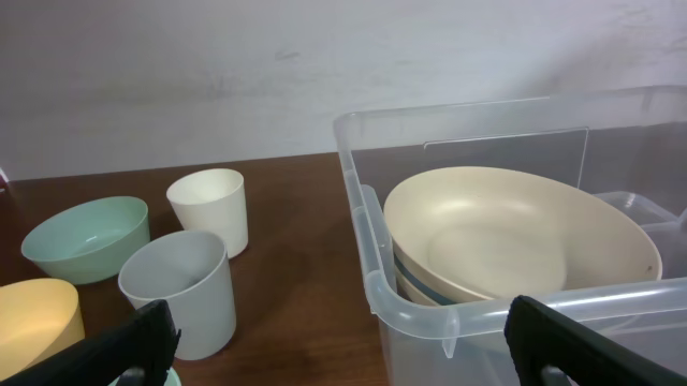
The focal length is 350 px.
To be in line with the green bowl near (84,241), the fingertips should slide 31.4 cm to the left.
Along the tool axis, the green bowl near (84,241) sits beyond the tool tip by 27.5 cm.
